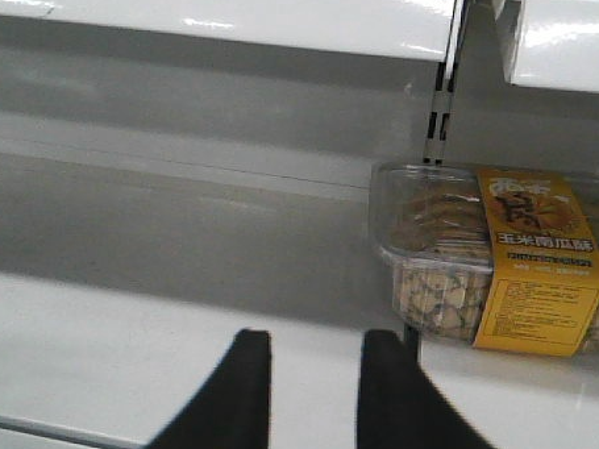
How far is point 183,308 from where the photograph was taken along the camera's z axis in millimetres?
533

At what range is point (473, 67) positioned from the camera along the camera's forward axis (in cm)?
58.4

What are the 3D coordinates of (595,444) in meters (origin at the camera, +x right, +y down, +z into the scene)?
(0.192, 0.143, 0.421)

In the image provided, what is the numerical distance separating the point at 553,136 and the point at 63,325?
458 millimetres

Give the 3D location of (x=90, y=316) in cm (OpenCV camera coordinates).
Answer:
(-16.6, 7.3, 52.3)

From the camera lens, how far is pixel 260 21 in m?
0.246

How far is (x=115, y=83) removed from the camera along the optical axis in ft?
2.239

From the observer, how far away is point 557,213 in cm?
48.6

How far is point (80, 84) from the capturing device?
2.276 feet

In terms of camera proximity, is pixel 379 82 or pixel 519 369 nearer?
pixel 519 369

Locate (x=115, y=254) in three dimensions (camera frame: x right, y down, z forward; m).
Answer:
(-0.168, 0.028, 0.599)

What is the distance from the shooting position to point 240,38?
0.815ft

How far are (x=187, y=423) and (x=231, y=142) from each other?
0.615 m

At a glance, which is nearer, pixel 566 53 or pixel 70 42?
pixel 566 53

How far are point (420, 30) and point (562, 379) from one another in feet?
1.091

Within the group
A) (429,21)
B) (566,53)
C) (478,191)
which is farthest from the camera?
(478,191)

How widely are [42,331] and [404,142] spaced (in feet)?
1.205

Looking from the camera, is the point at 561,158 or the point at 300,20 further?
the point at 561,158

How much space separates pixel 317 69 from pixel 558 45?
1.412ft

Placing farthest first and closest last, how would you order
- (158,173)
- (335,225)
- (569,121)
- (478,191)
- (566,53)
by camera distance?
1. (158,173)
2. (335,225)
3. (569,121)
4. (478,191)
5. (566,53)

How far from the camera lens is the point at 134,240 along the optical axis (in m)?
0.619

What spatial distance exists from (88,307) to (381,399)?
467 millimetres

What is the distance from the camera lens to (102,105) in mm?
702
